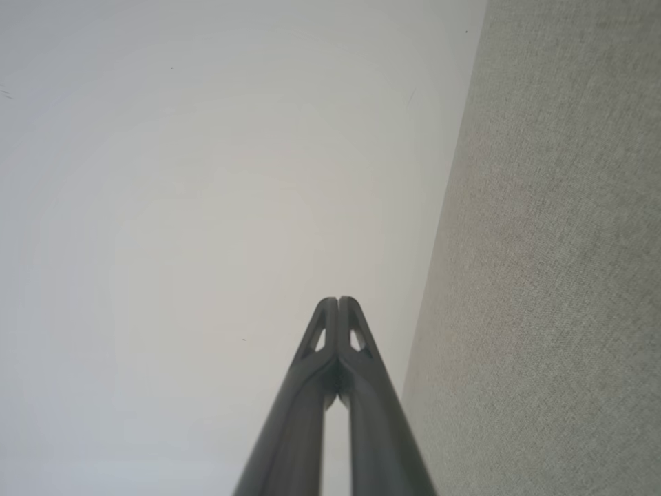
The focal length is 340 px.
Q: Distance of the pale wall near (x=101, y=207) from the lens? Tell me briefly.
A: That's 50.3 cm.
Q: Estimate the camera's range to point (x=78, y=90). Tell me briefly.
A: The camera is 43.7 cm from point (x=78, y=90).
